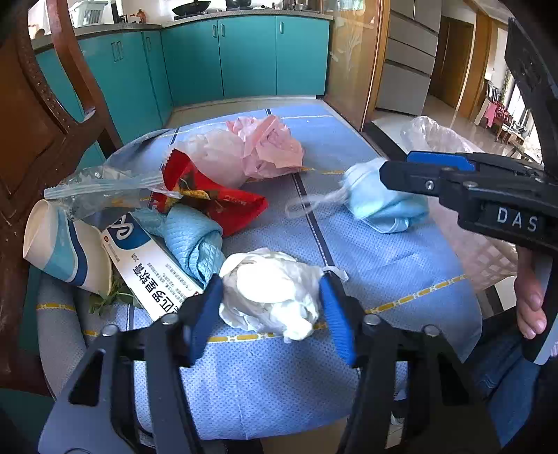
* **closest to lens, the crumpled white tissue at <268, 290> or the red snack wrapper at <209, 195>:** crumpled white tissue
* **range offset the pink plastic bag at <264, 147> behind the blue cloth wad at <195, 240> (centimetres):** 3
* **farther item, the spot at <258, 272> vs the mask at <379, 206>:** mask at <379, 206>
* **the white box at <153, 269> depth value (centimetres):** 14
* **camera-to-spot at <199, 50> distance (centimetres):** 111
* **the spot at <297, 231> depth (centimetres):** 18
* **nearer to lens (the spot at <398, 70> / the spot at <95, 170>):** spot at <95, 170>
